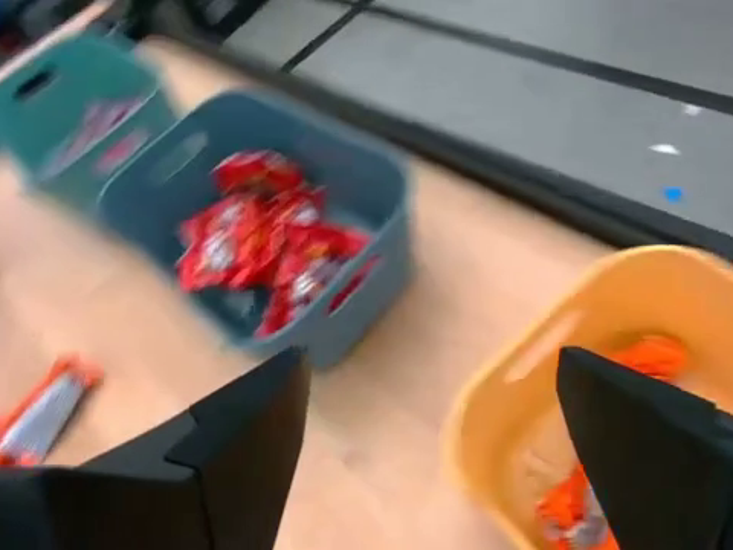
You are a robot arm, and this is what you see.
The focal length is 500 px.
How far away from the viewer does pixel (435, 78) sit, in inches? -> It's roughly 71.1 in from the lens.
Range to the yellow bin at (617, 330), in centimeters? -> The yellow bin at (617, 330) sits about 24.7 cm away.
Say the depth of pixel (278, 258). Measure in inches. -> It's roughly 13.3 in from the lens.
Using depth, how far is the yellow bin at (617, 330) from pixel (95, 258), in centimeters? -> Estimated: 41.2 cm.
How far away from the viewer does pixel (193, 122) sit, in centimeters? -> 37.3 cm or so.
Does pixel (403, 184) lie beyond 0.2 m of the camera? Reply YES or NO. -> YES
